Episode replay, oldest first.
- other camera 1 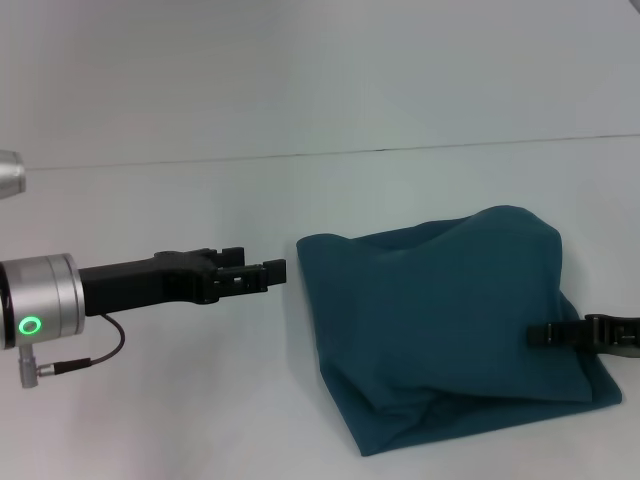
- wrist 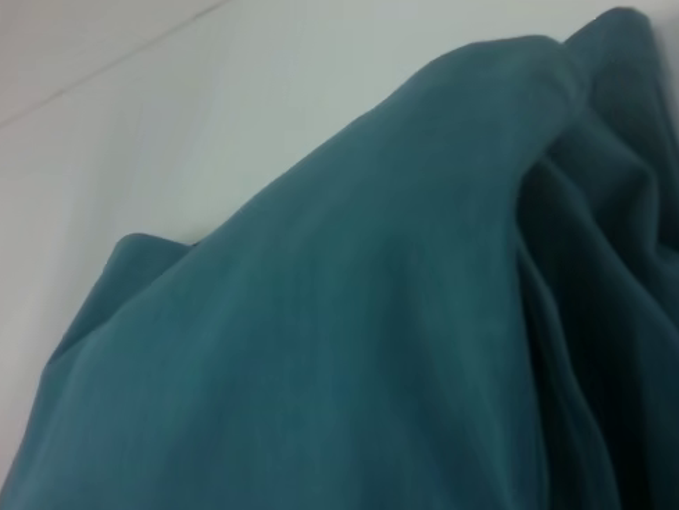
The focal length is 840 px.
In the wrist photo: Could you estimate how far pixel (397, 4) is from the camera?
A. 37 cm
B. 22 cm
A
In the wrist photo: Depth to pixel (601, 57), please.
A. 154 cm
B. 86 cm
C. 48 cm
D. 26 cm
D
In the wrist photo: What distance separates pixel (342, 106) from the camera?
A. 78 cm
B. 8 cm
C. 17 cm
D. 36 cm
D
